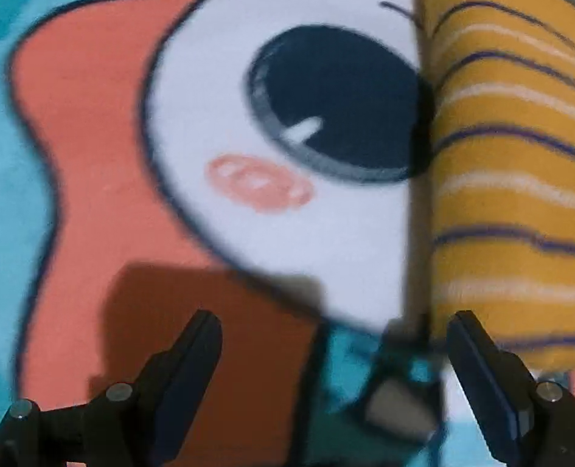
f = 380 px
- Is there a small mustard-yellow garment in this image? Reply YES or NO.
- YES
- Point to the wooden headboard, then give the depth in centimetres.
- Not in the image
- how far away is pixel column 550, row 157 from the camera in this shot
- About 13.3 cm
